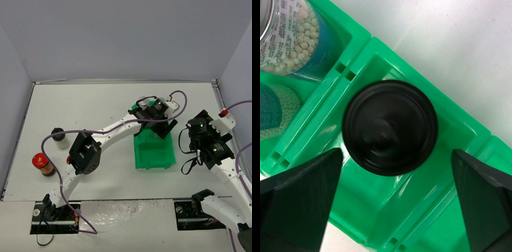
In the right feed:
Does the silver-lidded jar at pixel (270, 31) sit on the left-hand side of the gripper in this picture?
Yes.
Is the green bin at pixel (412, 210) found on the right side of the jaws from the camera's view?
Yes.
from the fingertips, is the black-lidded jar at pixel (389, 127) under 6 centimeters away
Yes.
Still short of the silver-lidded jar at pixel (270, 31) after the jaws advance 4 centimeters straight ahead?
No.
